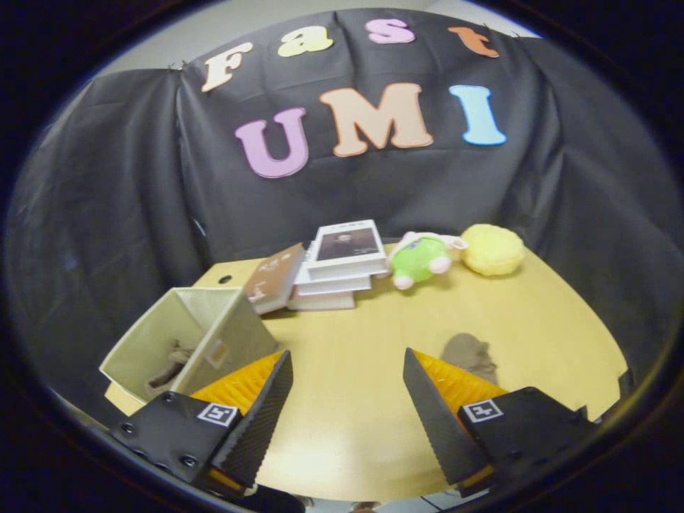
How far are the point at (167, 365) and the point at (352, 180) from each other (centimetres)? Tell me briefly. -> The estimated distance from the point at (352, 180) to the point at (167, 365) is 84.8 centimetres.
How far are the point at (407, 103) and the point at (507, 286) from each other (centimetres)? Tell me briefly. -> The estimated distance from the point at (507, 286) to the point at (407, 103) is 73.8 centimetres.
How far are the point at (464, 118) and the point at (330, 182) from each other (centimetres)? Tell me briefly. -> The estimated distance from the point at (330, 182) to the point at (464, 118) is 58.0 centimetres.
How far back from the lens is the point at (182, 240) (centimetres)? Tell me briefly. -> From the lens, the point at (182, 240) is about 85.4 centimetres away.
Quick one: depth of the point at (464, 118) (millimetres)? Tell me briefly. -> From where the picture was taken, the point at (464, 118) is about 607 millimetres away.
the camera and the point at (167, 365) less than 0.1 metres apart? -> no
